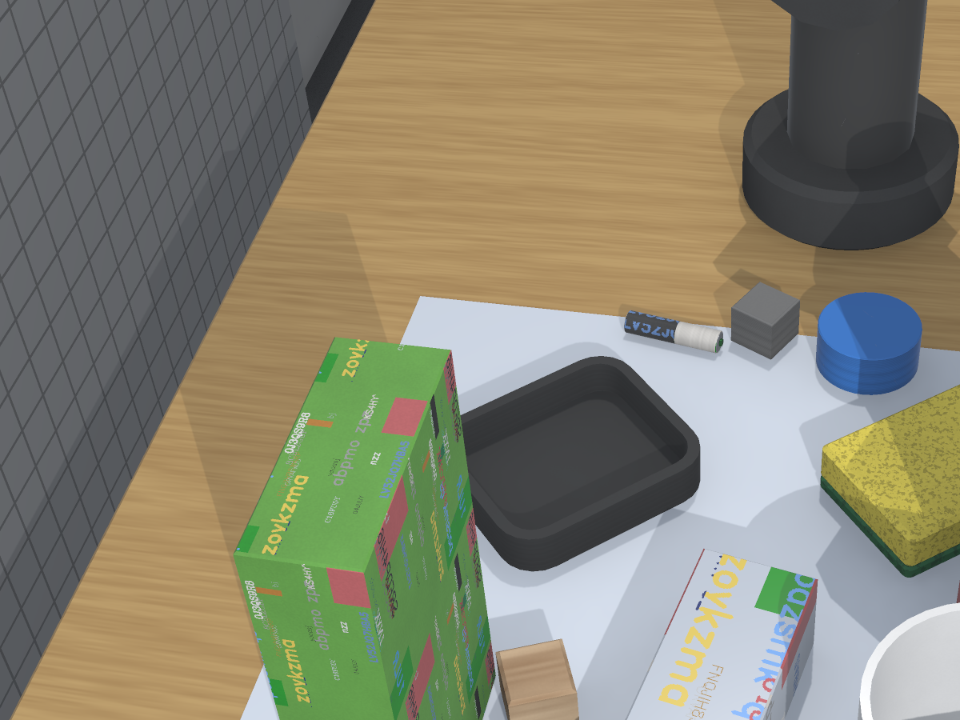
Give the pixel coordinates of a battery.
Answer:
(674, 331)

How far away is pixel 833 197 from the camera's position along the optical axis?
80.0 centimetres

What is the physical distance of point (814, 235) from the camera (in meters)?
0.817

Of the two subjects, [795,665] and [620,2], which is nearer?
[795,665]

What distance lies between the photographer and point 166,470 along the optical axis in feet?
2.477

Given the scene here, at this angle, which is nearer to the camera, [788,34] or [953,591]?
[953,591]

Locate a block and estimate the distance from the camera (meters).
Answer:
(538, 682), 0.622 meters

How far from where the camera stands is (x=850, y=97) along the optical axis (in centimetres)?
78.5

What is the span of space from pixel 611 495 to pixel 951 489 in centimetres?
13.3

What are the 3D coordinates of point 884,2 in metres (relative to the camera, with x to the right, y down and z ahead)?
(0.170, -0.150, 0.726)

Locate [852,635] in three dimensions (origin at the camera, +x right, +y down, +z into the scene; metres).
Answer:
(0.141, 0.105, 0.656)

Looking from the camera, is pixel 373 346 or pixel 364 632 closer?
pixel 364 632

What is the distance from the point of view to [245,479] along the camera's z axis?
29.38 inches

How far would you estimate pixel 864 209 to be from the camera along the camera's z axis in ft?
2.625

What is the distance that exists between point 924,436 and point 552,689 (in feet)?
0.629

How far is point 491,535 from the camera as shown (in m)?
0.700

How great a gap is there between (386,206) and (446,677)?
13.92 inches

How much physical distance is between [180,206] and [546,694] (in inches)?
23.41

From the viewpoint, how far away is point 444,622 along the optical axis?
0.571 meters
